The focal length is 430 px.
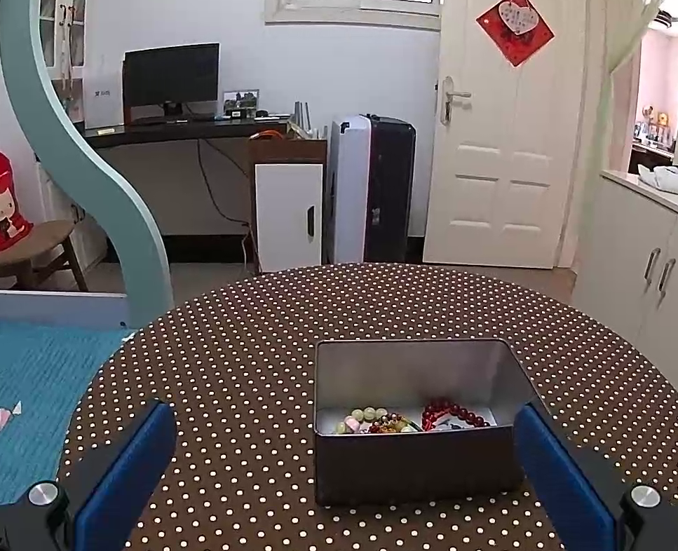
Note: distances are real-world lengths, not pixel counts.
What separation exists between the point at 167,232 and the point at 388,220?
1.30 metres

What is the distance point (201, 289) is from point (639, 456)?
2042mm

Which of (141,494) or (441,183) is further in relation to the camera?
(441,183)

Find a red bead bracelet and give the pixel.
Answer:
(459, 412)

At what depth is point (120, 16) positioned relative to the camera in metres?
1.77

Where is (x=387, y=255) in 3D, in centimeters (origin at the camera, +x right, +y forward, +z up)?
(22.1, 196.2, 9.2)

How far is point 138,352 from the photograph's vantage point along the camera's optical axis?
0.39 m

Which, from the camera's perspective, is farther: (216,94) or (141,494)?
(216,94)

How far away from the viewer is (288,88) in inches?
80.39

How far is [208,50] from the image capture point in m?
1.86

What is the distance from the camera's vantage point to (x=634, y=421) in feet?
1.00

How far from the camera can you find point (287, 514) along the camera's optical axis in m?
0.24

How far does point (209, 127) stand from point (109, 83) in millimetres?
838

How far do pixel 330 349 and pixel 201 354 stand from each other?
0.16 meters

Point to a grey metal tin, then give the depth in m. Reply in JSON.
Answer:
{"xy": [414, 465], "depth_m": 0.233}

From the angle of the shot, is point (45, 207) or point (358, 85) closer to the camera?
point (45, 207)

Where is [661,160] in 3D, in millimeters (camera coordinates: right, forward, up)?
(3596, 3699, 1317)

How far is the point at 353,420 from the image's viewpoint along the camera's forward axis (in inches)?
12.04

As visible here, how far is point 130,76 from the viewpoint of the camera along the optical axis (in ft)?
6.12
